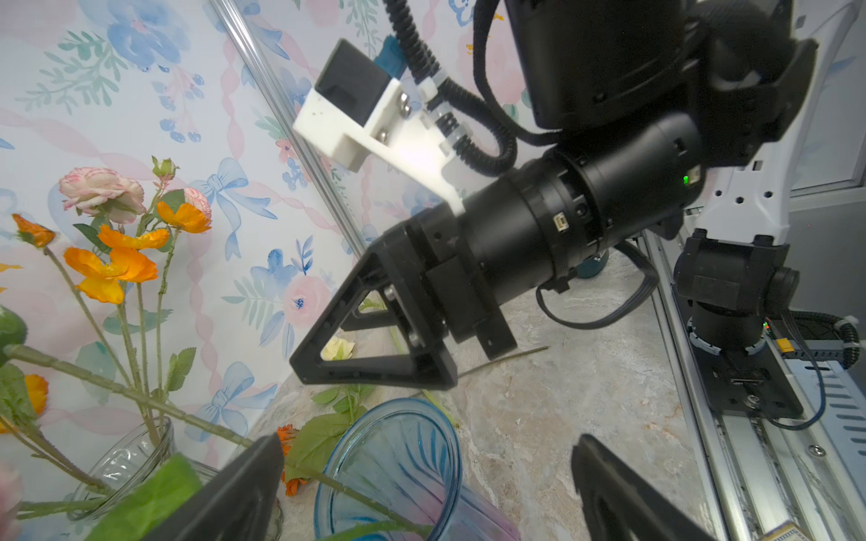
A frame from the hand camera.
Would you say the blue vase near (395, 459) is less than 0.3 m from the gripper's fingertips? Yes or no?
yes

